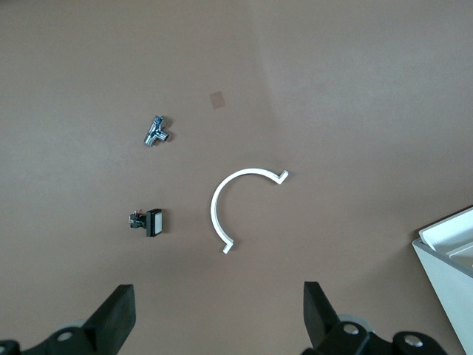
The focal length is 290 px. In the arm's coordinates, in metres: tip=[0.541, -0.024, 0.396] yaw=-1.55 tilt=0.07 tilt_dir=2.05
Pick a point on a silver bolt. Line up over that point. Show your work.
Silver bolt: pixel (411, 339)
Spot straight below the gripper: (246, 188)
Error right in the picture ~ 0.072 m
Error up in the picture ~ 0.015 m, after correcting for the viewing angle (in raw pixels, the point is below the landing spot)
Picture right, in the arm's axes = (cos(yaw), sin(yaw)) = (cos(-1.55), sin(-1.55)) = (0.021, -1.000)
Picture up, in the arm's axes = (-sin(yaw), cos(yaw)) = (1.000, 0.021)
Move = error right * picture right + error up * picture up = 0.072 * (0.021, -1.000) + 0.015 * (1.000, 0.021) = (0.017, -0.072) m
Goal = tip + move = (0.541, -0.024) + (0.017, -0.072) = (0.558, -0.096) m
Length of the move = sqrt(0.017**2 + (-0.072)**2) = 0.074 m
Lined up before moving (within 0.02 m)? 0.074 >= 0.02, so no
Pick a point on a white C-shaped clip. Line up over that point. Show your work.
White C-shaped clip: pixel (253, 170)
Spot straight below the gripper: (246, 188)
Error right in the picture ~ 0.015 m
Error up in the picture ~ 0.035 m
Picture right, in the arm's axes = (cos(yaw), sin(yaw)) = (cos(-1.55), sin(-1.55)) = (0.021, -1.000)
Picture up, in the arm's axes = (-sin(yaw), cos(yaw)) = (1.000, 0.021)
Move = error right * picture right + error up * picture up = 0.015 * (0.021, -1.000) + 0.035 * (1.000, 0.021) = (0.035, -0.014) m
Goal = tip + move = (0.541, -0.024) + (0.035, -0.014) = (0.576, -0.038) m
Length of the move = sqrt(0.035**2 + (-0.014)**2) = 0.038 m
Lined up before moving (within 0.02 m)? 0.038 >= 0.02, so no
